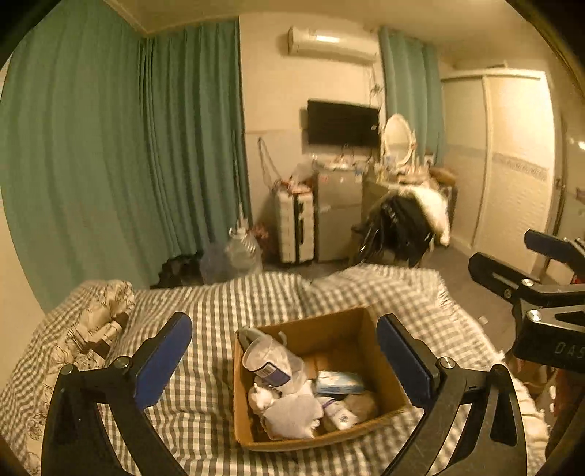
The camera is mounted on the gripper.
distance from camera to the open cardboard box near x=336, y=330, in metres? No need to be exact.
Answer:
About 0.4 m.
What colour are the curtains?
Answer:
The curtains are green.
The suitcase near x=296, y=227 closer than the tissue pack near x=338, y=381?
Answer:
No.
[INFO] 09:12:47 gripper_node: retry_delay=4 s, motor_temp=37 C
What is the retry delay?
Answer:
The retry delay is 4 s.
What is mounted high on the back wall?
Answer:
An air conditioner
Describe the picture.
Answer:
Black robot grippers reach over a checkered bed holding an open box of small items, in a room with long curtains, a wall-mounted screen, a suitcase and a wardrobe.
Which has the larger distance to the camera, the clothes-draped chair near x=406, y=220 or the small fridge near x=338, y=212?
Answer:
The small fridge.
